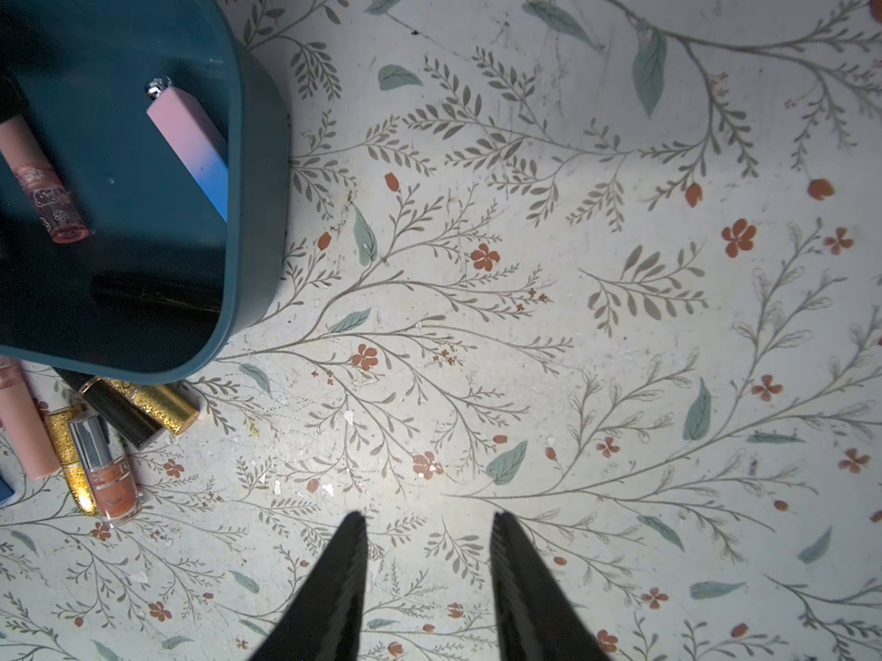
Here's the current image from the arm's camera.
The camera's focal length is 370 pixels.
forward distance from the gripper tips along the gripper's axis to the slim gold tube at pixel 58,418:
0.129 metres
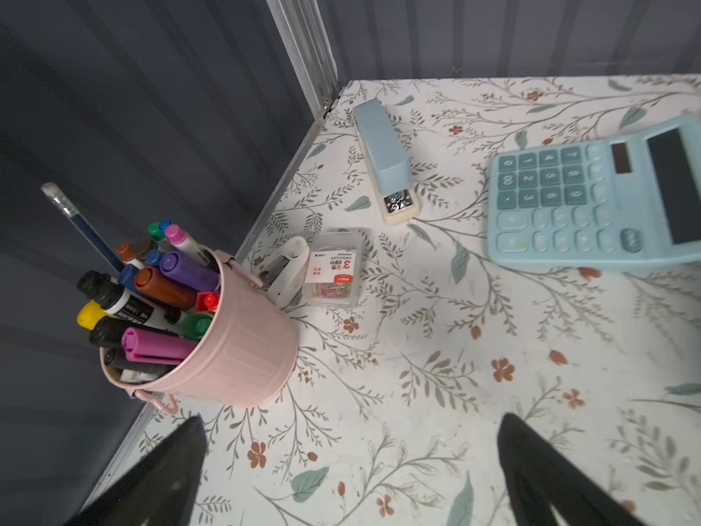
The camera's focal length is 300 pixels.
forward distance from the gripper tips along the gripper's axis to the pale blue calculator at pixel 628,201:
0.162 metres
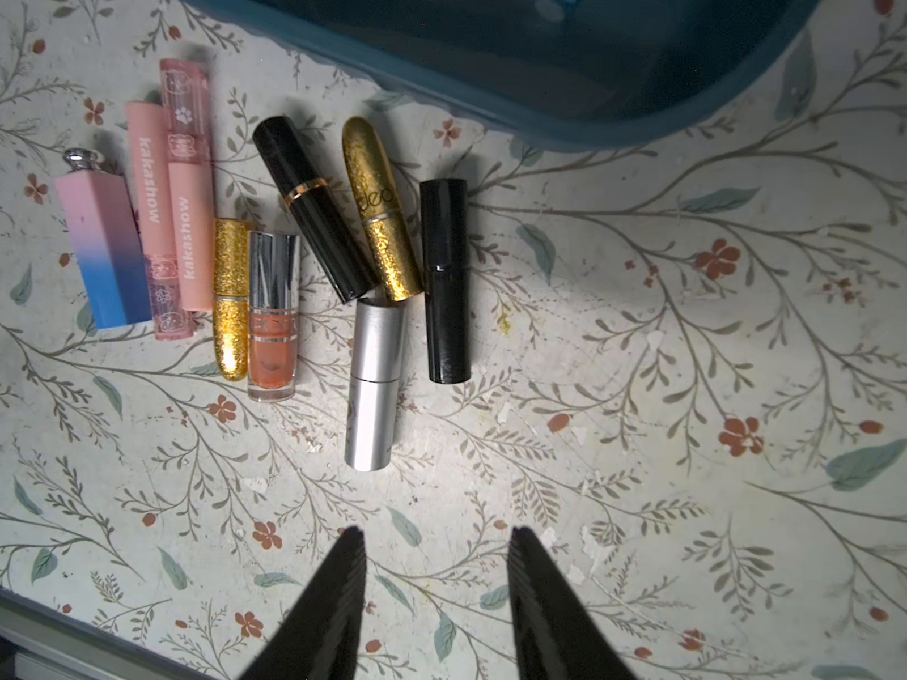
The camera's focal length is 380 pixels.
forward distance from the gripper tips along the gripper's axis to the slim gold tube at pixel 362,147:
0.111 metres
